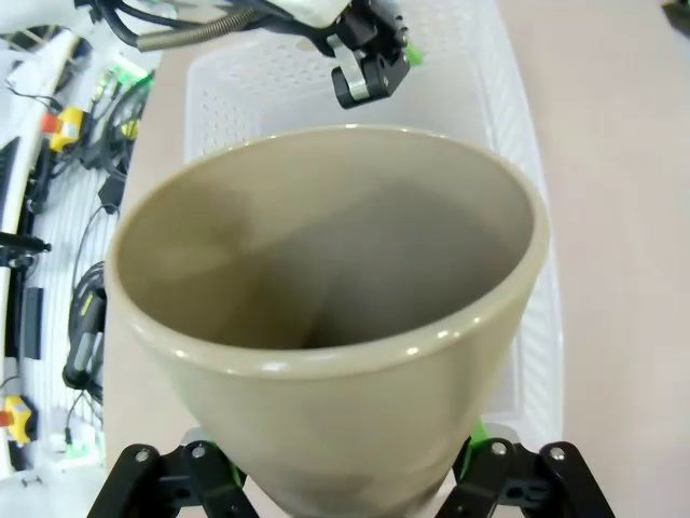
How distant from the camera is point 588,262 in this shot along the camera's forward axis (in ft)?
0.785

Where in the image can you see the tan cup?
(325, 325)

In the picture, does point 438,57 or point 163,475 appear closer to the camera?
point 163,475

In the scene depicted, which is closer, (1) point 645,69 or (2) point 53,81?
(1) point 645,69

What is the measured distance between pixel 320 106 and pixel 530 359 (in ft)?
0.857

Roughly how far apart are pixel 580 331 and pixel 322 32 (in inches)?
9.48

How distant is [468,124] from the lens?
10.94 inches

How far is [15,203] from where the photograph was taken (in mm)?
636

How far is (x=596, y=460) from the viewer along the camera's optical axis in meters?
0.216

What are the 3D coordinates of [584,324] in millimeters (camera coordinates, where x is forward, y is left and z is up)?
(234, -162, -37)

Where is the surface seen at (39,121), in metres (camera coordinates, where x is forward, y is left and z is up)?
(0.656, 0.720, 0.345)

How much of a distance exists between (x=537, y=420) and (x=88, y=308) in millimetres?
599

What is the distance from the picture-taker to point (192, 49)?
0.390m

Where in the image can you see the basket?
(507, 120)

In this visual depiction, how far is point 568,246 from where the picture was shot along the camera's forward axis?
0.804 feet

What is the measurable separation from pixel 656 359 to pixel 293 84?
1.158 feet

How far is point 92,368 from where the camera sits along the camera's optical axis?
547 millimetres

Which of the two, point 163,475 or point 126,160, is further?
point 126,160

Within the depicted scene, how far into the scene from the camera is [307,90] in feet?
1.043
